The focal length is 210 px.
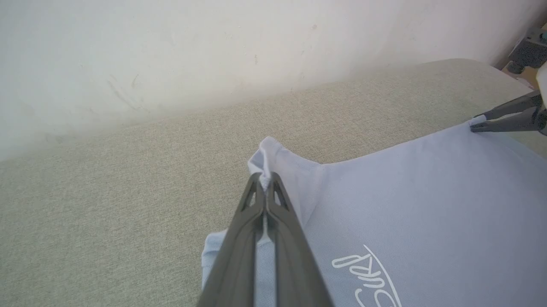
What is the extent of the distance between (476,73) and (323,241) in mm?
484

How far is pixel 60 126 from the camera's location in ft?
1.33

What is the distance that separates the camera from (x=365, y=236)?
0.20 meters

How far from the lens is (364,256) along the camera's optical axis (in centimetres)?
18.7

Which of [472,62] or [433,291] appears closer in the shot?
[433,291]

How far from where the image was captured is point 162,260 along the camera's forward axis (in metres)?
0.18

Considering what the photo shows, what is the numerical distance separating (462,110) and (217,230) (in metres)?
0.39

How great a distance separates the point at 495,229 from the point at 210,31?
0.46m

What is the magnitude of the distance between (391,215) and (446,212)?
0.199ft

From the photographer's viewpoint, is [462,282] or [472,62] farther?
[472,62]

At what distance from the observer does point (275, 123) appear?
30.3 centimetres

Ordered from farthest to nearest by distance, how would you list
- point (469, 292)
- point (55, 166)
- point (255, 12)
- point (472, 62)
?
point (472, 62) > point (255, 12) > point (55, 166) > point (469, 292)

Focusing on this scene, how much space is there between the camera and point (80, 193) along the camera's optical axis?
9.15 inches

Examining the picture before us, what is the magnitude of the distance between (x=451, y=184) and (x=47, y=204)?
45.2 cm

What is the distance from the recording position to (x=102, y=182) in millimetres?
243

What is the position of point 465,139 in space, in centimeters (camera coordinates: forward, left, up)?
(27.8, -26.3, 1.1)

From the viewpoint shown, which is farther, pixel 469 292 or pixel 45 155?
pixel 45 155

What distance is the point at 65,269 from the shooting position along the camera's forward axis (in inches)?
7.08

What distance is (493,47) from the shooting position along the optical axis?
674mm

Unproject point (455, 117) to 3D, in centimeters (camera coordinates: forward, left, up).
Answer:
(30.9, -27.7, 4.5)

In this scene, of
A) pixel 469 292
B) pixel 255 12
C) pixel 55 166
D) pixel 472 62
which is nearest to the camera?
pixel 469 292

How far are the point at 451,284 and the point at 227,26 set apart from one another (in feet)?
1.45

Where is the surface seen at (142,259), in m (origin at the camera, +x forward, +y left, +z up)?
(0.186, 0.115, -0.101)
